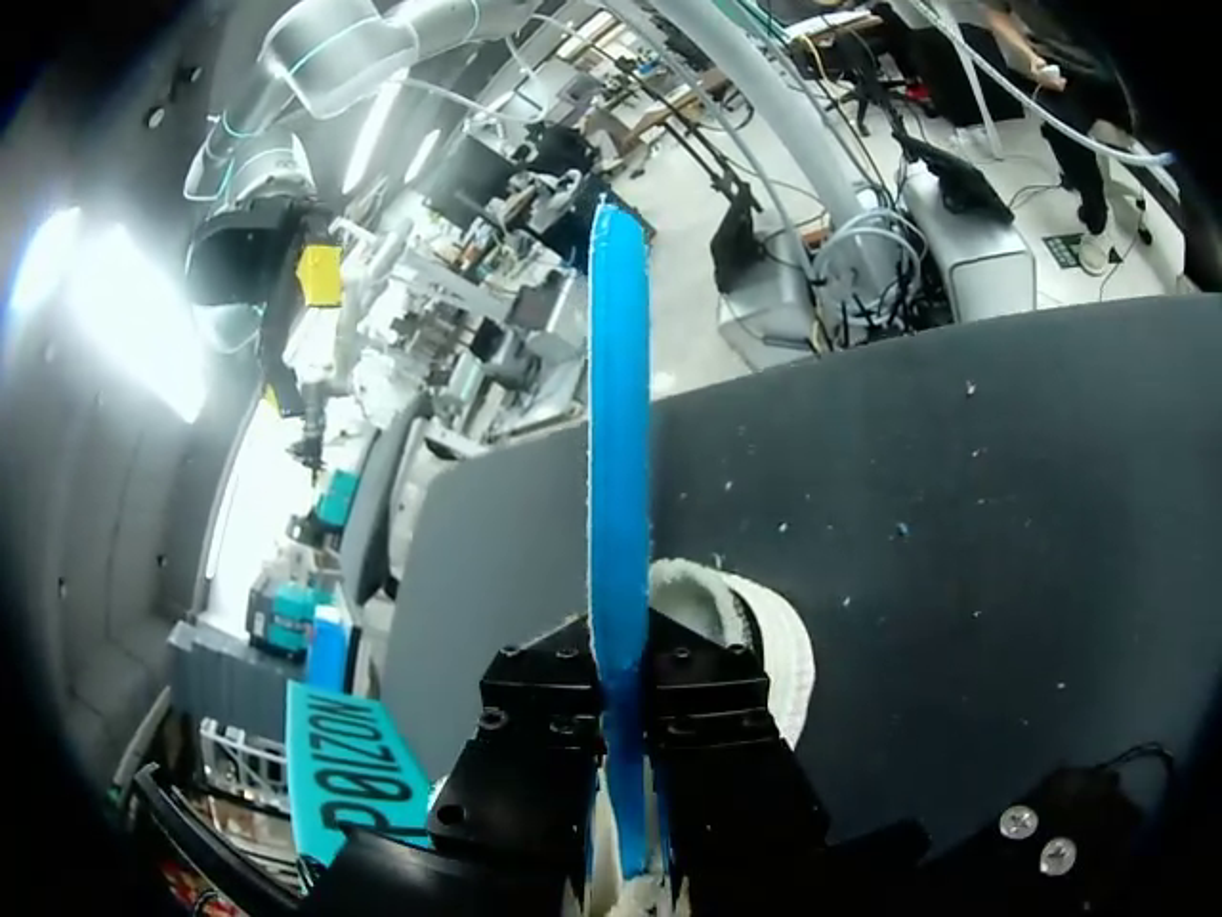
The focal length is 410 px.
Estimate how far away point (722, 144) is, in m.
1.96
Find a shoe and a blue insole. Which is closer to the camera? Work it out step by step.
Shoe: pixel (764, 631), depth ~ 11.7 cm
Blue insole: pixel (617, 497), depth ~ 7.7 cm
Comparison: 7.7 < 11.7
Closer to the camera: blue insole
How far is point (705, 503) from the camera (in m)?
0.20
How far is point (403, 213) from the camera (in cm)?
401.2
